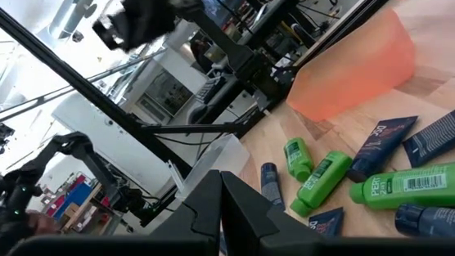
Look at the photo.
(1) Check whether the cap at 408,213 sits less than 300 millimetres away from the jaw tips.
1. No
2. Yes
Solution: 2
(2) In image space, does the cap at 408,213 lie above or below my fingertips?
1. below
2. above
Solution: 1
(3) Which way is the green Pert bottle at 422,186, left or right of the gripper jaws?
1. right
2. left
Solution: 1
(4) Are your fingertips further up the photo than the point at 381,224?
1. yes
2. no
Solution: 1
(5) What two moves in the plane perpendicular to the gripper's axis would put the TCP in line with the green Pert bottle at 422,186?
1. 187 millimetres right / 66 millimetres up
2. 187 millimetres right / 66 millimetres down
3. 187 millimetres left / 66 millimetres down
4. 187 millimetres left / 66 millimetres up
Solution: 2
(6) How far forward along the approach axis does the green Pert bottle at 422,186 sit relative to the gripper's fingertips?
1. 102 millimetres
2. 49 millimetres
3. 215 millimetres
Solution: 1
